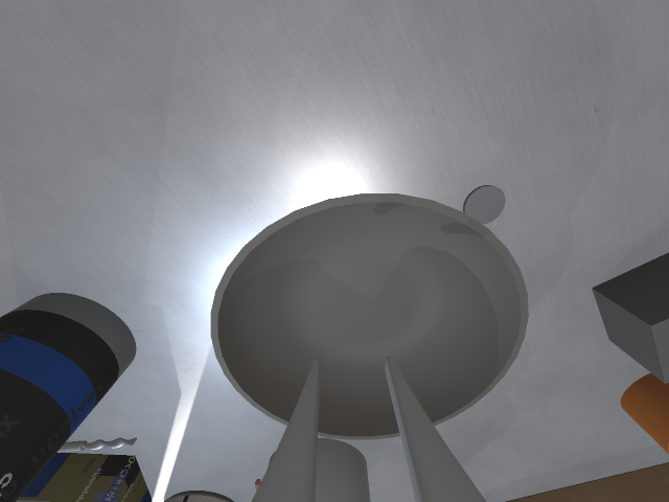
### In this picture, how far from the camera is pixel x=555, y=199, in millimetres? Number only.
127

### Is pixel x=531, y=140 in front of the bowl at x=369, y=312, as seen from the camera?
Yes.

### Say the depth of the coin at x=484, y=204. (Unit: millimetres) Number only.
126

